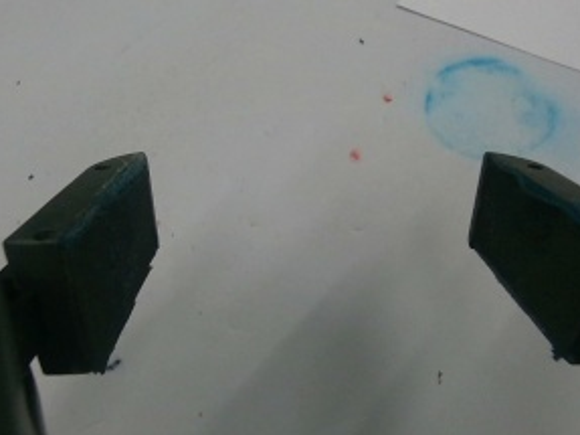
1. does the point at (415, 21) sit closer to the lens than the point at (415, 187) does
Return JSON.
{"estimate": false}
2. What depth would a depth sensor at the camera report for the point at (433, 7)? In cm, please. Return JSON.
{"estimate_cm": 19.1}
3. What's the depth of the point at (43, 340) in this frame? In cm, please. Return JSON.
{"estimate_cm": 7.6}
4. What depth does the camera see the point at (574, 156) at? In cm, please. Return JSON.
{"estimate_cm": 14.7}
